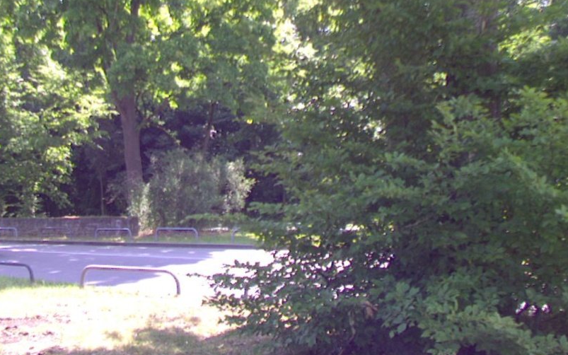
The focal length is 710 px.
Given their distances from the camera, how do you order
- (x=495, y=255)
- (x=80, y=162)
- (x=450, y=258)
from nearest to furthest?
(x=495, y=255) < (x=450, y=258) < (x=80, y=162)

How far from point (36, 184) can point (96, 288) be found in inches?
830

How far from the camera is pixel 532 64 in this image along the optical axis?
16.8 feet

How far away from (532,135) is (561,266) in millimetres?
722

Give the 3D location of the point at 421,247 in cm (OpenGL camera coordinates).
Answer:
(87, -45, -479)

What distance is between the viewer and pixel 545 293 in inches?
161

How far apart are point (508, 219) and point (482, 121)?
63cm

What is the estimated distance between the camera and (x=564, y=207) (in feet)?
13.6

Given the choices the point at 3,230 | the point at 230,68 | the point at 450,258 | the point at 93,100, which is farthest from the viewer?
the point at 93,100

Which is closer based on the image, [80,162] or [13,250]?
[13,250]

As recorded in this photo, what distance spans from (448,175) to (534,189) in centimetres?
92

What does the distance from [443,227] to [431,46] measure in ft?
4.01

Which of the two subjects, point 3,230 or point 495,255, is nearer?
point 495,255

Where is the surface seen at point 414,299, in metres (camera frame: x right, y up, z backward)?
(0.84, -0.79, -4.88)

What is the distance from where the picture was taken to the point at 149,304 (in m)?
8.16

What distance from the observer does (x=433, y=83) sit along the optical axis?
486 cm

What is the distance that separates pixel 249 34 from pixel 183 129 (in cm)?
3896

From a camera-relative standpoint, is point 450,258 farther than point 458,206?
Yes

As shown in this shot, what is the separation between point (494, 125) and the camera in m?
4.23

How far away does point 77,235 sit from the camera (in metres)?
25.6

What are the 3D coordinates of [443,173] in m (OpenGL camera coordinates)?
(0.87, 0.02, -4.17)

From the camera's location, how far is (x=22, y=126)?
28922 mm

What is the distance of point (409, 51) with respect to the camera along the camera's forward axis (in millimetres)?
5031
